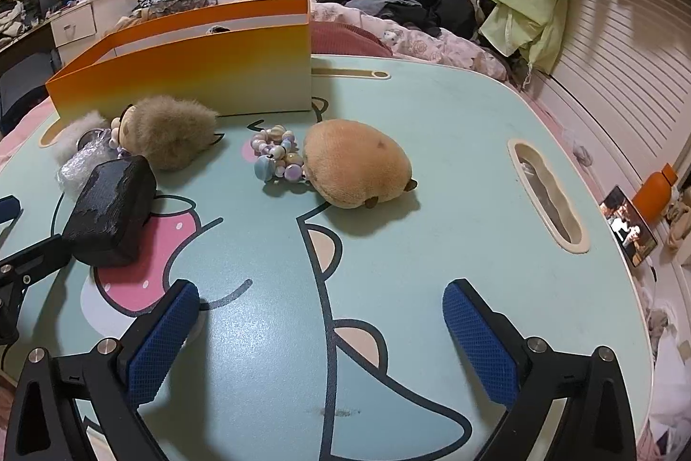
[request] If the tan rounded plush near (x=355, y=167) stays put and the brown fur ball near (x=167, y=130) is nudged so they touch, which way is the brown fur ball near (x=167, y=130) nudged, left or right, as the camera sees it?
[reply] right
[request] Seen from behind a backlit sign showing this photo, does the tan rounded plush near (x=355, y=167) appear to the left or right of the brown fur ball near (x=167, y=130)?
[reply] left
